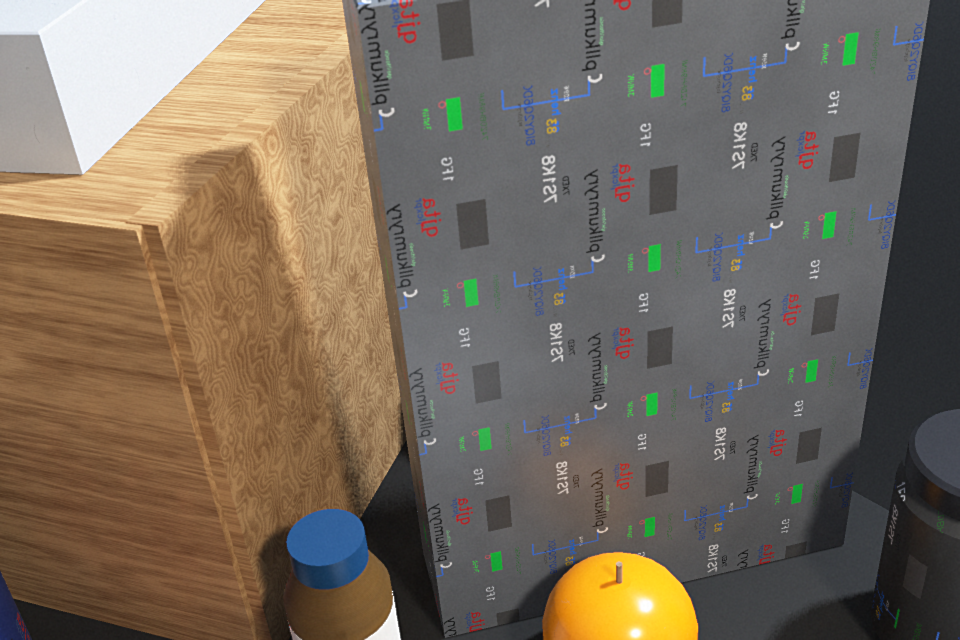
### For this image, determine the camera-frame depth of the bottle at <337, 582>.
The camera is 16.7 inches from the bottle at <337, 582>.

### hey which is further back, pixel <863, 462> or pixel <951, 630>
That would be pixel <863, 462>.

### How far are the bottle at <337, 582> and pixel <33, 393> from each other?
Looks like 5.7 inches.

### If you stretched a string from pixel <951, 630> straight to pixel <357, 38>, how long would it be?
Roughly 12.8 inches in a straight line.

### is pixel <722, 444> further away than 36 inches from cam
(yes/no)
no

